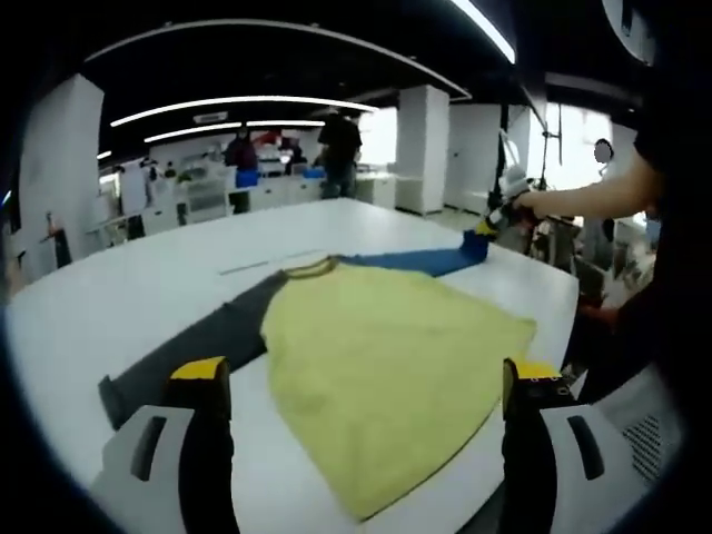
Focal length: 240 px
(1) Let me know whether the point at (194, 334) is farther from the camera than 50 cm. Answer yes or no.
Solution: no
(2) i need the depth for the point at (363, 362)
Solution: 26.2 cm
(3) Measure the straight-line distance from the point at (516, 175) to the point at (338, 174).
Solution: 224.7 cm
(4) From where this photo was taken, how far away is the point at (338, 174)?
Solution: 245.0 cm
